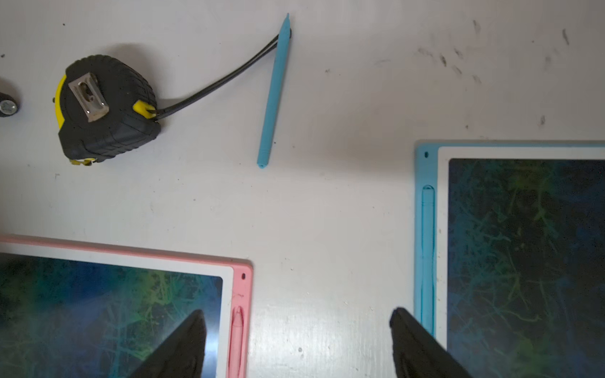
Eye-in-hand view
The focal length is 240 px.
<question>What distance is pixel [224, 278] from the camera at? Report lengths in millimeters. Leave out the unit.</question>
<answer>210</answer>
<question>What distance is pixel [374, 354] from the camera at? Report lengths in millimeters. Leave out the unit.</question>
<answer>208</answer>
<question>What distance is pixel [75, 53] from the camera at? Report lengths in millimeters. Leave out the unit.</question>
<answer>216</answer>
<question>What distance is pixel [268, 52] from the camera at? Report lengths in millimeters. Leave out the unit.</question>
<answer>213</answer>
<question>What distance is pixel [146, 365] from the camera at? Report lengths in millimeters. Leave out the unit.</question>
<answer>67</answer>
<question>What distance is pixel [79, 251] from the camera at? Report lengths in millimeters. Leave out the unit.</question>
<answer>210</answer>
